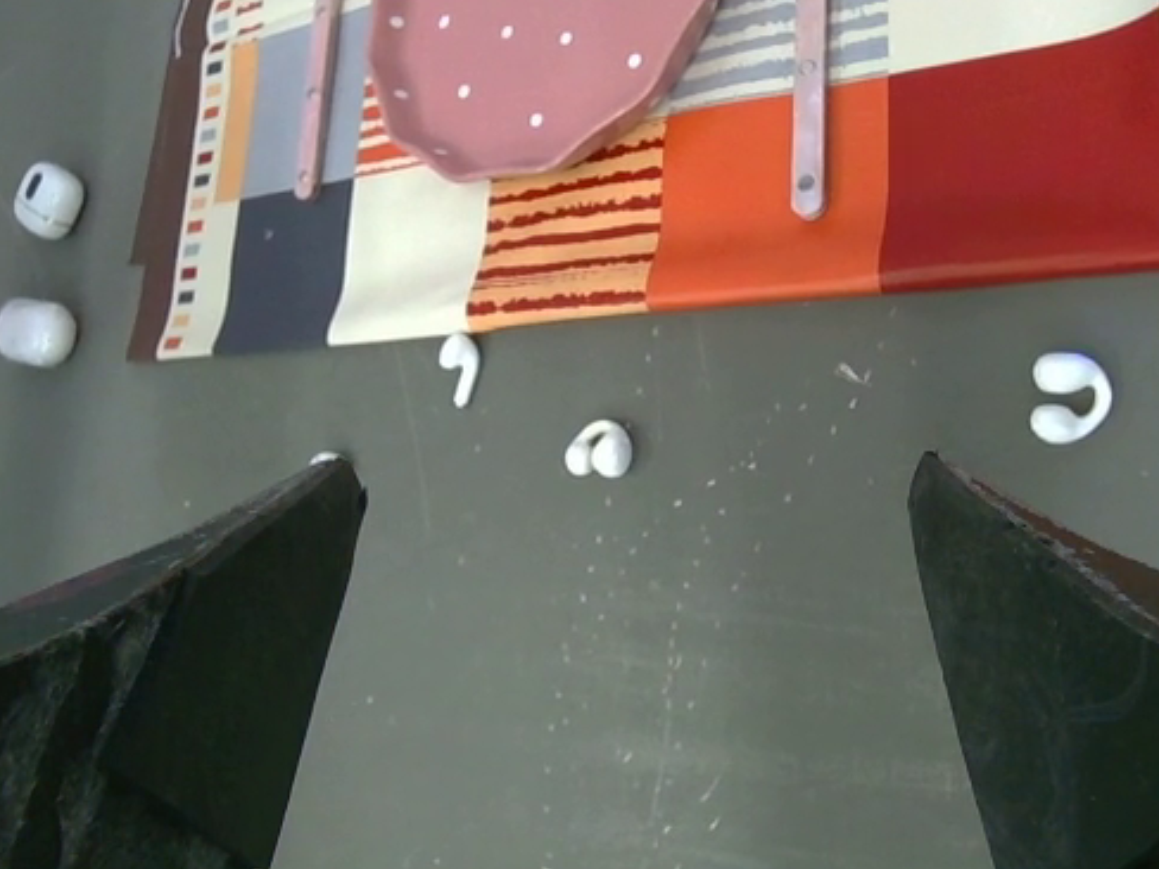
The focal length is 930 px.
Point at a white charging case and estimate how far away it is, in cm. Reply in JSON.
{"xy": [48, 203], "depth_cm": 58.6}
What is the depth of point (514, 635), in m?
0.378
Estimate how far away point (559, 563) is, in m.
0.372
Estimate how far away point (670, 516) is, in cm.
35.2
